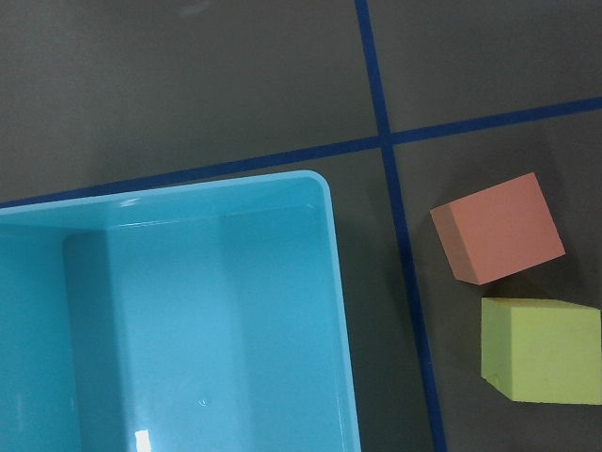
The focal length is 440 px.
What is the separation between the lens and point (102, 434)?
368 millimetres

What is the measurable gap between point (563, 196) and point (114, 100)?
0.389 m

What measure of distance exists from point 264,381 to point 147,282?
130 millimetres

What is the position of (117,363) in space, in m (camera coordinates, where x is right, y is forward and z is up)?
(-0.156, 0.370, -0.115)

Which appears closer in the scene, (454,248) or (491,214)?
(491,214)

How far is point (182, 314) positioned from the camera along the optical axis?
1.209ft

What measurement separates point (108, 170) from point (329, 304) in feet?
0.730

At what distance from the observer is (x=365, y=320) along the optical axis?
1.188 feet

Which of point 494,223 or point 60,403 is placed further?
point 60,403

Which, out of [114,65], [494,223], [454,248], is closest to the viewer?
[494,223]

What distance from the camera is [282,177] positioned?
0.871ft

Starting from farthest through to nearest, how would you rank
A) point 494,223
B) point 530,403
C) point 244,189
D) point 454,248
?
point 530,403 → point 454,248 → point 494,223 → point 244,189

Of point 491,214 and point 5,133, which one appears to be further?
point 5,133

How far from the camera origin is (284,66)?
374 mm

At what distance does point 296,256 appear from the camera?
0.366 meters

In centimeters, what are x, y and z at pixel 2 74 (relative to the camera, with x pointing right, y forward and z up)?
(-26.7, 38.8, 13.7)

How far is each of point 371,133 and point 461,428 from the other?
10.00 inches

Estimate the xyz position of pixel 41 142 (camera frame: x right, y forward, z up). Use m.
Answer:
(-0.228, 0.384, 0.075)

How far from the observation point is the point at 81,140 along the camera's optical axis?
0.382 meters

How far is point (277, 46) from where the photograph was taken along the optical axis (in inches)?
14.76

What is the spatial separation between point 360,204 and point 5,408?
11.89 inches

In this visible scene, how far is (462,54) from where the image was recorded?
366mm

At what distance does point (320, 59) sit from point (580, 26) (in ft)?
0.717
